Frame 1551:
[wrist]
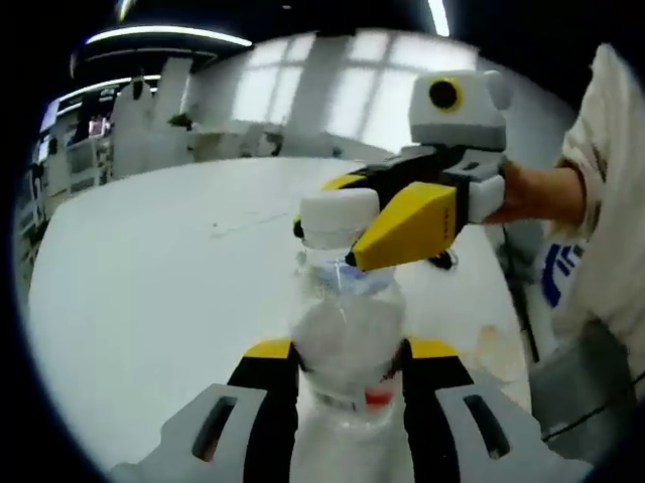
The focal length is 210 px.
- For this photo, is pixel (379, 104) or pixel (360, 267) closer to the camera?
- Pixel (360, 267)
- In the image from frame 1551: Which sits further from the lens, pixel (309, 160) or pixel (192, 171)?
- Pixel (309, 160)
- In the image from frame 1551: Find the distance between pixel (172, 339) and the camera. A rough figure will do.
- 15 cm
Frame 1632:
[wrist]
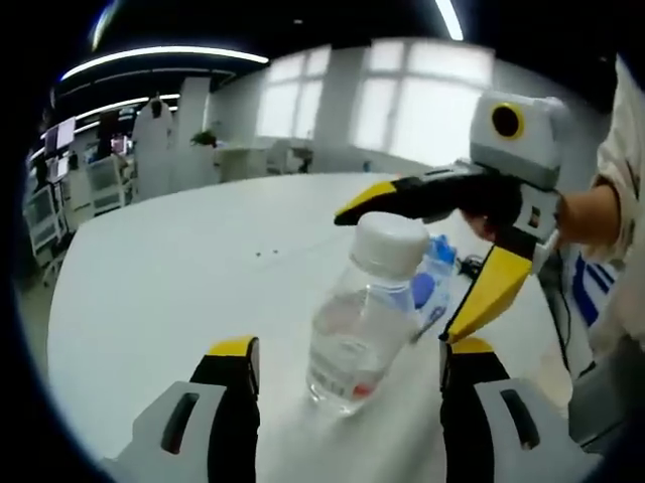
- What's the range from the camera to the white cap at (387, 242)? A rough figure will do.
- 8 cm
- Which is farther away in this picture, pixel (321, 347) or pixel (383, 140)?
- Pixel (383, 140)
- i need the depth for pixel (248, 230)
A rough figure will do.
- 44 cm
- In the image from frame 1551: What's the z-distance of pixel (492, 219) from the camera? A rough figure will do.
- 17 cm
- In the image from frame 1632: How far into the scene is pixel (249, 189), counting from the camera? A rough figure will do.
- 73 cm
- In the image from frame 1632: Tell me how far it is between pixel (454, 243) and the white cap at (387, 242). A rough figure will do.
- 61 cm
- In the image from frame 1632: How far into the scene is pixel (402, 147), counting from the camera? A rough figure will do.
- 234 cm
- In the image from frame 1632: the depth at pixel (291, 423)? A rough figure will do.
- 14 cm
